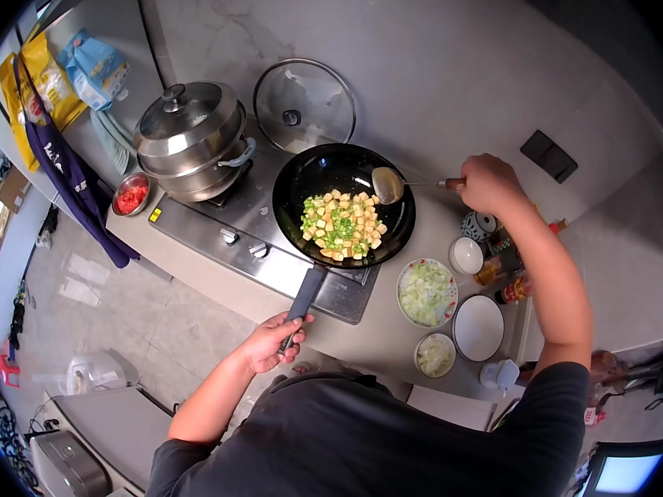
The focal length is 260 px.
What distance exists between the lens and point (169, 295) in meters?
1.344

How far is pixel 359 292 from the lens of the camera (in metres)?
0.644

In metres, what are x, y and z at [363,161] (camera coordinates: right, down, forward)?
(0.087, -0.233, 0.651)

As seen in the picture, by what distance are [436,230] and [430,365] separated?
1.377ft

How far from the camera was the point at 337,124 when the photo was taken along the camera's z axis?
0.696 metres

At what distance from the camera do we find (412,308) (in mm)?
630

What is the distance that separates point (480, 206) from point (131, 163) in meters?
1.054

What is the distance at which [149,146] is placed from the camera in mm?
435

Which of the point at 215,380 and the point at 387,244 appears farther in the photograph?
the point at 387,244

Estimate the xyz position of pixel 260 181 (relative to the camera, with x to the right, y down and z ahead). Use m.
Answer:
(-0.250, -0.237, 0.854)

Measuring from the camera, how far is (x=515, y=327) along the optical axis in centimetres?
66.0

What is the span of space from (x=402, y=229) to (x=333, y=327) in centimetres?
30.2

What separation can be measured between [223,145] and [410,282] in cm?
58.9

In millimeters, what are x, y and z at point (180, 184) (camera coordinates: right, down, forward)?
(-378, -162, 543)

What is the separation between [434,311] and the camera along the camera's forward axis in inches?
25.33

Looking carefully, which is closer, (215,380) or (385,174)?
(215,380)

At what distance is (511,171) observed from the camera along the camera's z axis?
273 mm

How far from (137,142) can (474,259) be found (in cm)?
94.4

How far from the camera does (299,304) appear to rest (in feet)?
1.484

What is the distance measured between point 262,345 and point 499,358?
2.334 feet
